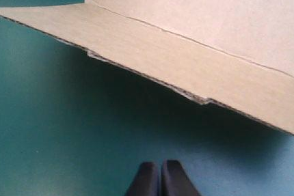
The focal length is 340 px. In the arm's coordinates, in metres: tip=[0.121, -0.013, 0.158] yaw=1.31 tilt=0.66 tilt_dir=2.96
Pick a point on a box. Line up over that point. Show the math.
Box: pixel (226, 12)
Going straight down, the gripper lands at: (168, 193)
Gap right in the picture ~ 0.047 m
Gap up in the picture ~ 0.122 m
Picture right, in the arm's axes = (cos(yaw), sin(yaw)) = (cos(1.31), sin(1.31)) = (0.258, 0.966)
Picture up, in the arm's axes = (-sin(yaw), cos(yaw)) = (-0.966, 0.258)
Move = gap right * picture right + gap up * picture up = 0.047 * (0.258, 0.966) + 0.122 * (-0.966, 0.258) = (-0.106, 0.077) m
New position = tip + move = (0.121, -0.013) + (-0.106, 0.077) = (0.015, 0.064) m
Distance to move = sqrt((-0.106)**2 + 0.077**2) = 0.131 m
Lined up already (within 0.02 m)? 0.131 >= 0.02, so no
